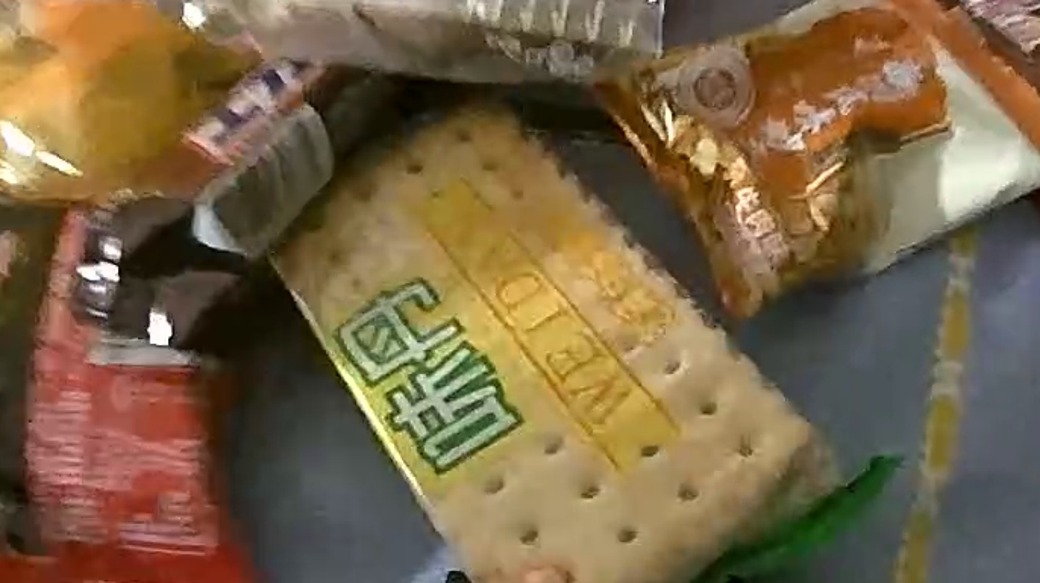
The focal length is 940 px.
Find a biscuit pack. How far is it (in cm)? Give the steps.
Position in the image: (557, 371)
Edges: (397, 468), (668, 273)
Size in pixels = √((668 − 397)² + (468 − 273)²) = 334 px
True size ≈ 4.7 cm
Distance from the camera = focal length × true size ÷ size in pixels = 940 × 4.7 ÷ 334 = 13.2 cm
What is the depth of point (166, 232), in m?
0.131
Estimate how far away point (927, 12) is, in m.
0.164
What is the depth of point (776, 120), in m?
0.148
